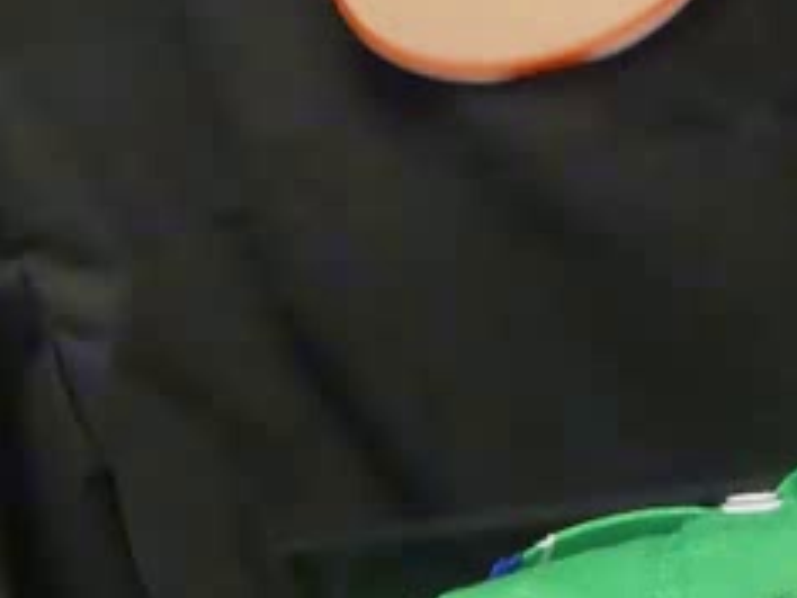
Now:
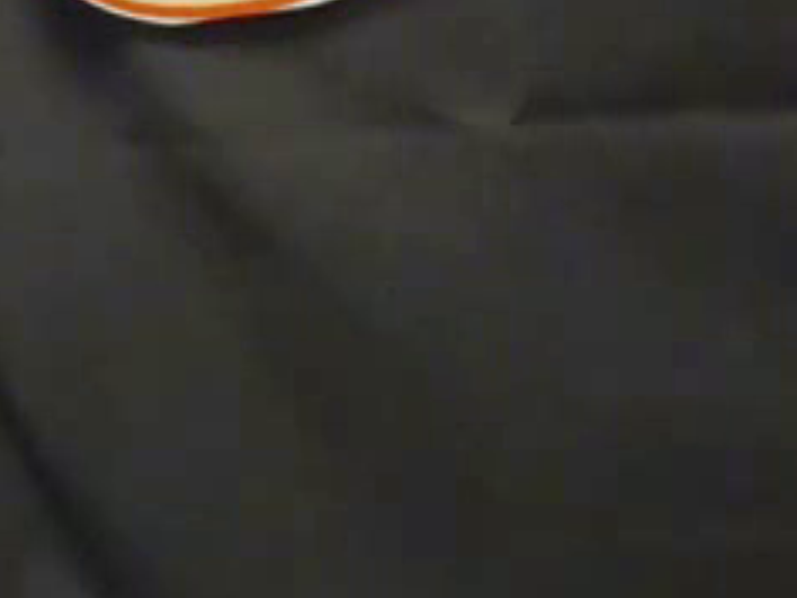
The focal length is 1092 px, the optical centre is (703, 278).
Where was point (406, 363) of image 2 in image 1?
[728, 316]
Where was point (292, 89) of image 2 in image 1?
[596, 117]
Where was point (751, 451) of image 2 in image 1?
out of view
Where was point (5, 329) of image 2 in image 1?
[368, 340]
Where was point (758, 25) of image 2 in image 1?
out of view
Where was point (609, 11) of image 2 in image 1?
out of view
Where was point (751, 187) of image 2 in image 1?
out of view
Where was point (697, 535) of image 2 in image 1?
out of view
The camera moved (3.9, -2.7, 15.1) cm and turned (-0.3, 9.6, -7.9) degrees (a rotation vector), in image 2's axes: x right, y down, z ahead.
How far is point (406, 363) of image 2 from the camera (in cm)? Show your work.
In image 1: (728, 316)
Lens distortion: too large to triangulate
Depth ≈ 47.3 cm
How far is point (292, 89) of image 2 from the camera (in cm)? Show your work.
In image 1: (596, 117)
Lens distortion: too large to triangulate
Depth ≈ 44.4 cm
